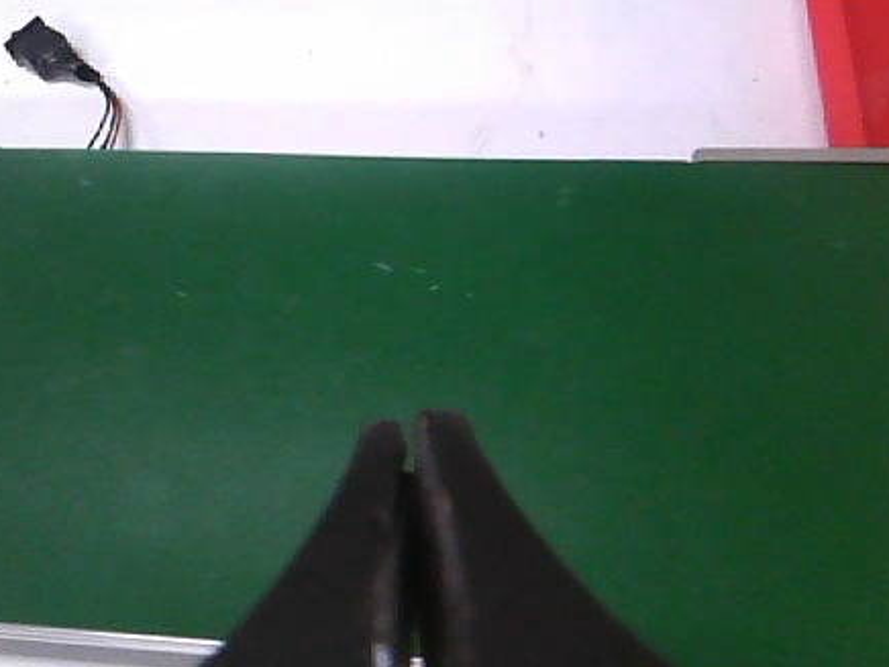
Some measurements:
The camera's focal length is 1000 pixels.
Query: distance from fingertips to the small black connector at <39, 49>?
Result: 0.37m.
